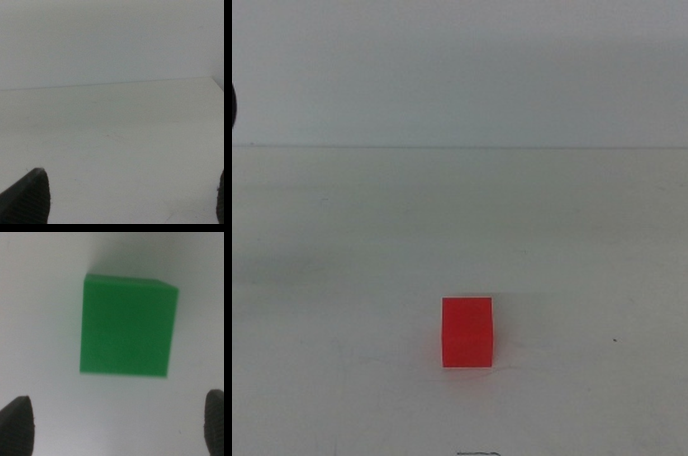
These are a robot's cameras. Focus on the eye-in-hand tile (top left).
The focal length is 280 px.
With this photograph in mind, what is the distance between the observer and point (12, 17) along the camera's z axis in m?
0.58

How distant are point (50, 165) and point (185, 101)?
0.29 metres

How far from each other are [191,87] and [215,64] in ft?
0.28

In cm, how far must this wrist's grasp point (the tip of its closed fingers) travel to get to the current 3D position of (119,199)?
22.7

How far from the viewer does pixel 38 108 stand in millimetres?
568

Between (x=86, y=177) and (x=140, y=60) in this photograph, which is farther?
(x=140, y=60)

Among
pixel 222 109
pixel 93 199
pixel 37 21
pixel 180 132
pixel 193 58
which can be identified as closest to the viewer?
pixel 93 199

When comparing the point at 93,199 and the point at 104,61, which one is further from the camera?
the point at 104,61

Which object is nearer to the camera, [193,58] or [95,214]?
[95,214]

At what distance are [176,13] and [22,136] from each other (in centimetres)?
38.9

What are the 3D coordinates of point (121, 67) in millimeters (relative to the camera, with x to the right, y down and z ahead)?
(20, -102, 635)

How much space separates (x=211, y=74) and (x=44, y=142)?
41.1 cm

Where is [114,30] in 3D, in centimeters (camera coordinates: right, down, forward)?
(0.5, -17.2, 59.7)

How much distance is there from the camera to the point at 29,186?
3.85 inches

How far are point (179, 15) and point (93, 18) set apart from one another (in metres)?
0.18

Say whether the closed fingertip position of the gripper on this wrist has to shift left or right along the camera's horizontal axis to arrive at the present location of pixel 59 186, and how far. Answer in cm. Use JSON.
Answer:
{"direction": "left", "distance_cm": 7.6}

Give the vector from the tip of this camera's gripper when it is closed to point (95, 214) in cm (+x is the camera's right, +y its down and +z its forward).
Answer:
(-2.7, 8.3, 19.7)

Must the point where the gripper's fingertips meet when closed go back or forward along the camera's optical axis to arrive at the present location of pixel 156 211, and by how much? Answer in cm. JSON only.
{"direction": "forward", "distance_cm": 19.6}

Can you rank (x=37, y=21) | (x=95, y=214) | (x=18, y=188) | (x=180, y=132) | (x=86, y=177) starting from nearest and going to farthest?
(x=18, y=188)
(x=95, y=214)
(x=86, y=177)
(x=180, y=132)
(x=37, y=21)

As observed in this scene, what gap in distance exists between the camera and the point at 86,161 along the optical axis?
40.4cm

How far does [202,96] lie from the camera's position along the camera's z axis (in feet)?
1.86

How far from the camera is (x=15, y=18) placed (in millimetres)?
584

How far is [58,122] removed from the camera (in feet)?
1.68

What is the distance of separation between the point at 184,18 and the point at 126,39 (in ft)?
0.42

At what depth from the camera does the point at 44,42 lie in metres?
0.61

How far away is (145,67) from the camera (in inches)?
25.04

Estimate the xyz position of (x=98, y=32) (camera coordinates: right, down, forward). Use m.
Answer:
(-0.030, -0.168, 0.598)
